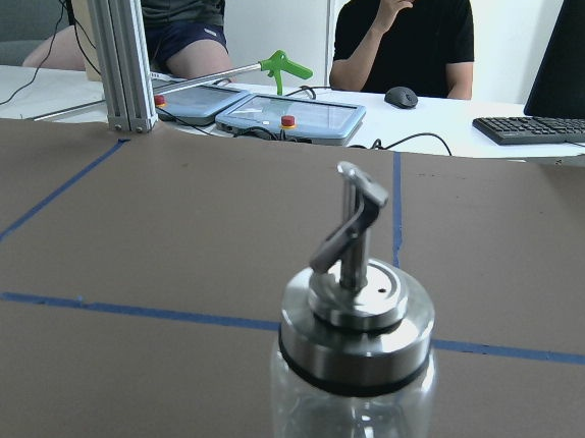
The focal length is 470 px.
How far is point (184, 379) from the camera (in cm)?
33.1
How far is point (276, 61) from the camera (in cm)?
120.8
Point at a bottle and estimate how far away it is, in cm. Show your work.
Pixel: (354, 366)
Endpoints: (281, 321), (433, 321)
Span in pixels = 433 - 281 = 152 px
True span ~ 4.9 cm
Depth = focal length * true span / span in pixels = 470 * 4.9 / 152 = 15.2 cm
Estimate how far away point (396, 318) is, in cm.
14.6
